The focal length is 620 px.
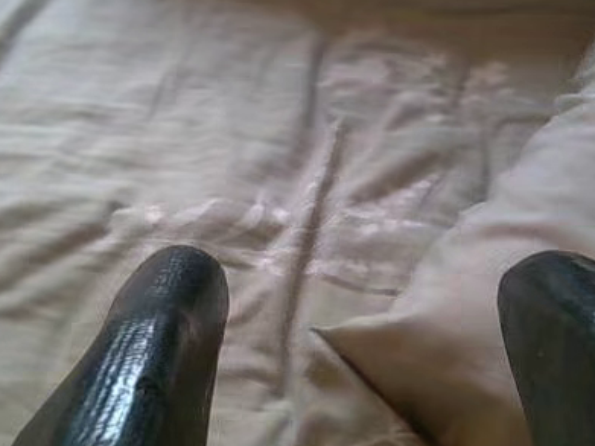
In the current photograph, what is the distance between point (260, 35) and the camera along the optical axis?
586 mm

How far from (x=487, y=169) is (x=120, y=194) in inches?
11.48

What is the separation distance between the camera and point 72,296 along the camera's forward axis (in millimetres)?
394

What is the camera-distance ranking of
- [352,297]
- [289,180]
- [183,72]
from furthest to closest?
1. [183,72]
2. [289,180]
3. [352,297]

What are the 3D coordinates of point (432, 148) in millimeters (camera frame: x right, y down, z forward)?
(113, -62, 512)

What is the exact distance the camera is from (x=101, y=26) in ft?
1.88

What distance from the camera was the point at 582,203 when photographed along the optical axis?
33.6 cm

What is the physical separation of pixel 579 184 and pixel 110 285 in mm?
296

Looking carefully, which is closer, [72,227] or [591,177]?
[591,177]

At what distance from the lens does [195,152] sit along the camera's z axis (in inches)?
19.01

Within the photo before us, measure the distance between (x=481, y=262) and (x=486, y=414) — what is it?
0.08m

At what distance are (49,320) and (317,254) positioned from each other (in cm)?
17.8

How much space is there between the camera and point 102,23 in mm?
577

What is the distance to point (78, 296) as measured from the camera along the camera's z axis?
39.4 centimetres

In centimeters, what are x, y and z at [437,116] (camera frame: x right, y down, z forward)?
(12.3, -9.3, 54.0)

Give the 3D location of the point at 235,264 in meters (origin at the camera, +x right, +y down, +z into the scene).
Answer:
(-0.042, 0.029, 0.419)

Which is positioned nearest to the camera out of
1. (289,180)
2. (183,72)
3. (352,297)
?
(352,297)

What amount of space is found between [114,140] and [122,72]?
0.276ft

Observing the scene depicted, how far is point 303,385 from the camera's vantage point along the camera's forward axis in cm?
34.4

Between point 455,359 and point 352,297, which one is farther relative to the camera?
point 352,297

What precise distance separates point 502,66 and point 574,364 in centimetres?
56.5

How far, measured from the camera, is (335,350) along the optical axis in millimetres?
334
